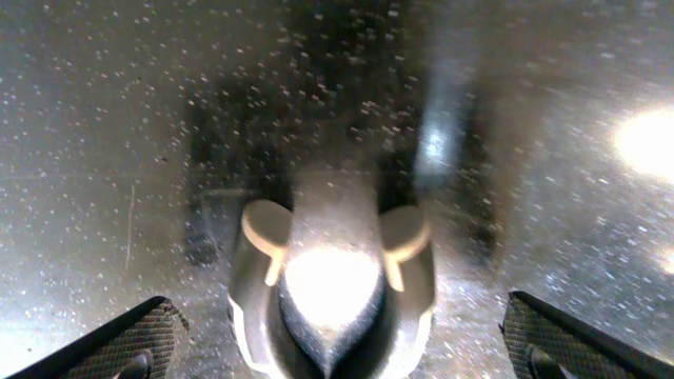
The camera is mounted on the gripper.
[request] Identify whether the pale handles seen at (407, 234) is left or right of the gripper in the image.
[reply] Right.
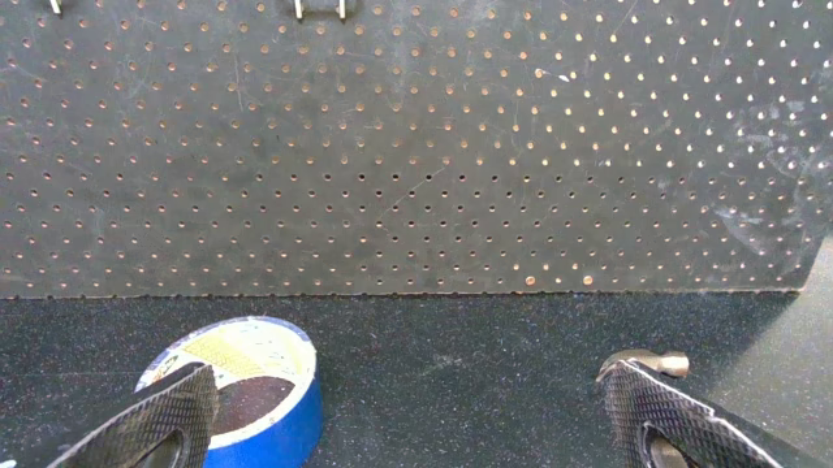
[request] Identify whether the tape seen at (240, 377) is left or right of the gripper in the image.
[reply] Left.
